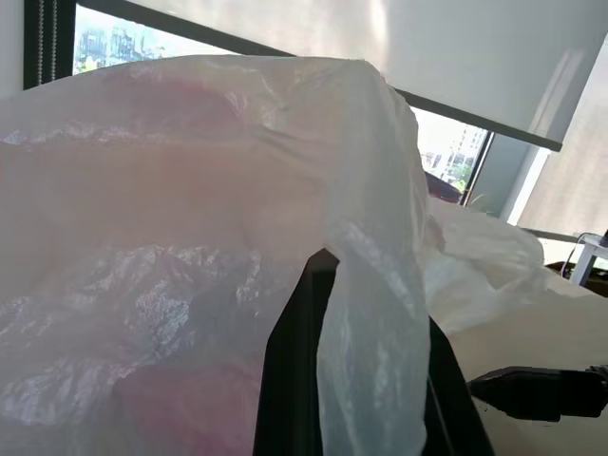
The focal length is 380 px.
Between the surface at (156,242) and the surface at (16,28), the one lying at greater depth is the surface at (16,28).
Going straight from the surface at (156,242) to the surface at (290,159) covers 0.06m.
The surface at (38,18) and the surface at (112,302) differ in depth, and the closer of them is the surface at (112,302).
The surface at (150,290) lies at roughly 0.13m from the camera.
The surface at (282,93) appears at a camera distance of 0.12m.
